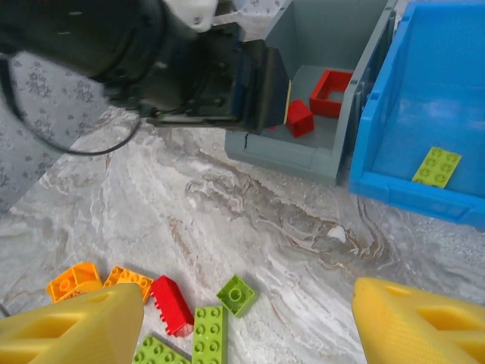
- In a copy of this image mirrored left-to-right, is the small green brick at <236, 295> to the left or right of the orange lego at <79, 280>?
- Left
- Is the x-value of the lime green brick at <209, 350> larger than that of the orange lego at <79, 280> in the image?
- Yes
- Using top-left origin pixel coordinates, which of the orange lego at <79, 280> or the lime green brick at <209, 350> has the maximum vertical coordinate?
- The lime green brick
